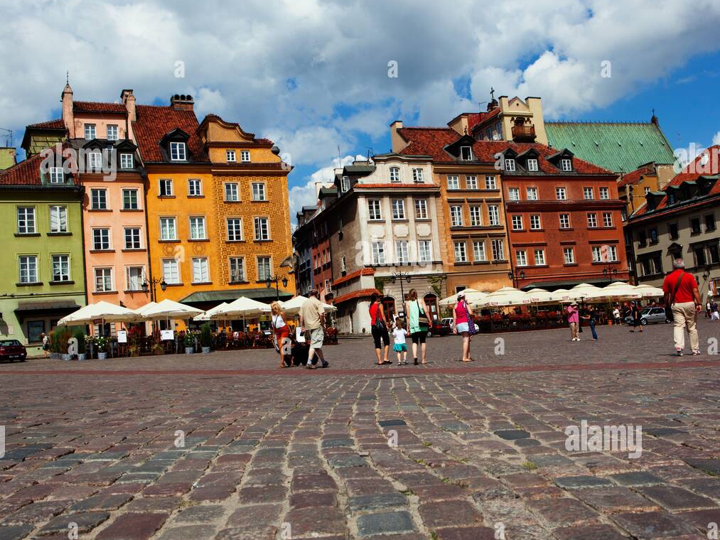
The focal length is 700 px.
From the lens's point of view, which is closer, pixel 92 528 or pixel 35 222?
pixel 92 528

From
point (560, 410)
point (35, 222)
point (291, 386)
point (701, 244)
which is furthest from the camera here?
point (701, 244)

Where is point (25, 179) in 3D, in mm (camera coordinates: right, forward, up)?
(-21883, 47010, 5929)

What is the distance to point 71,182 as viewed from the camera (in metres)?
47.8

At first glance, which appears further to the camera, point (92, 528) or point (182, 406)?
point (182, 406)

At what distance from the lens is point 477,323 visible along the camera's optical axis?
4334 centimetres

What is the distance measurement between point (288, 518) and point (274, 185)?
163 feet

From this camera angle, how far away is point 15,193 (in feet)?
151

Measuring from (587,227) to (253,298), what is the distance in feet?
98.9

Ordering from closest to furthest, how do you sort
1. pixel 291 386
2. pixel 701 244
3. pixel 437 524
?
pixel 437 524 → pixel 291 386 → pixel 701 244

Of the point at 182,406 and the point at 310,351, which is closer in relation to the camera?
the point at 182,406

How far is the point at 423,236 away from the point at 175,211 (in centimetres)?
1871

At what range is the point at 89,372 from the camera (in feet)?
67.3

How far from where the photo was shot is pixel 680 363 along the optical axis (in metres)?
11.7

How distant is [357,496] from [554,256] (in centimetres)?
5741

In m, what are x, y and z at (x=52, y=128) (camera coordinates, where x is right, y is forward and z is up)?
(-21.73, 50.80, 9.99)

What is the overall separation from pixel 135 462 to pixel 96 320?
35769mm

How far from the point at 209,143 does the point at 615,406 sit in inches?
1859

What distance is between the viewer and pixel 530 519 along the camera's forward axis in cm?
320

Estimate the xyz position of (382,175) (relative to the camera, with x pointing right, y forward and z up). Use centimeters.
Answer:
(181, 5478, 738)

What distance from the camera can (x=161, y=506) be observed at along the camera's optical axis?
12.5 feet

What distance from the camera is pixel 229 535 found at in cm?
319

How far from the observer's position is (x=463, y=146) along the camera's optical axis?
58462 mm
